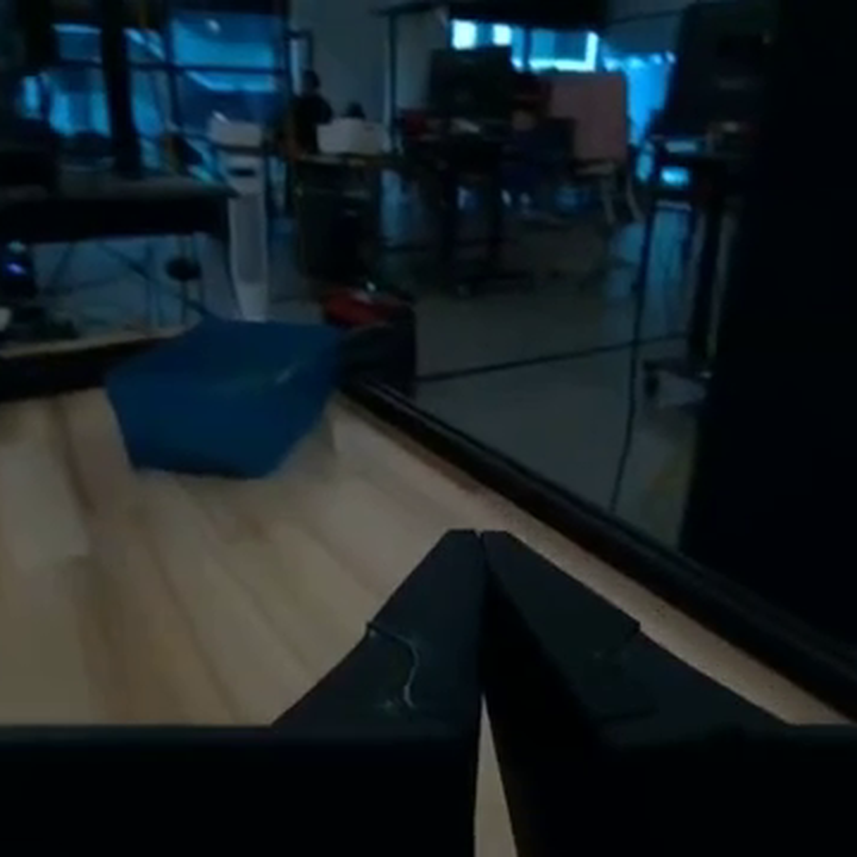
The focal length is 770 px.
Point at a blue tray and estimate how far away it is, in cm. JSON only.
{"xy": [220, 396], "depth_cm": 52.2}
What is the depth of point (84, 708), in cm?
32.8
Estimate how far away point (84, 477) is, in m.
0.542
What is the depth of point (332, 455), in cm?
58.0
